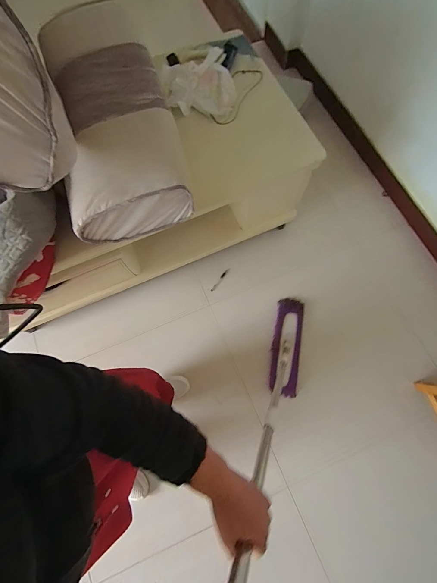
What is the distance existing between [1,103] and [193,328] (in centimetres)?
98.7

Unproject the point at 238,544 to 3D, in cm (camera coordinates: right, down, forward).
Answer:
(2.7, 33.6, 35.1)

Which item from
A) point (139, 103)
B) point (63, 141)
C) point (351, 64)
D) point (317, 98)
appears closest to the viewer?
point (63, 141)

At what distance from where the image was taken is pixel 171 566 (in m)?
1.045

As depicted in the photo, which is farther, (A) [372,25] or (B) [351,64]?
(B) [351,64]

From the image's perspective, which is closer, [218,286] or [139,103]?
[139,103]

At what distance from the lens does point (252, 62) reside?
1.008 m

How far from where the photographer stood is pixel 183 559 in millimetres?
1047

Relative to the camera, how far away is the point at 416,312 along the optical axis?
1.415 meters

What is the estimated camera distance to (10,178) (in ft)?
1.651

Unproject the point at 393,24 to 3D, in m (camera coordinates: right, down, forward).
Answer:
(1.050, -1.604, 1.591)

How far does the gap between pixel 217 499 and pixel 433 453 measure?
1.208 meters

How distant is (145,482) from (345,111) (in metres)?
2.062

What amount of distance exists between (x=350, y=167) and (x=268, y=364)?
4.106 ft

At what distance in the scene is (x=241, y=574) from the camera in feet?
1.050

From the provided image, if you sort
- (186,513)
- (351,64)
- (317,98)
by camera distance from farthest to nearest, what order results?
(351,64)
(317,98)
(186,513)

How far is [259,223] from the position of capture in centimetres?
120.4

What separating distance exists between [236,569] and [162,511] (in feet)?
3.125

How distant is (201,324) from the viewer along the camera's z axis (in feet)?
4.148

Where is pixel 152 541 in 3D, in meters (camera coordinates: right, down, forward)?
(-0.258, 0.974, 1.031)

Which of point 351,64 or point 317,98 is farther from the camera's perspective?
point 351,64

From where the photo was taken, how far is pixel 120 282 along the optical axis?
1133 millimetres

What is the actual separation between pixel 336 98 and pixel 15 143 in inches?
64.59
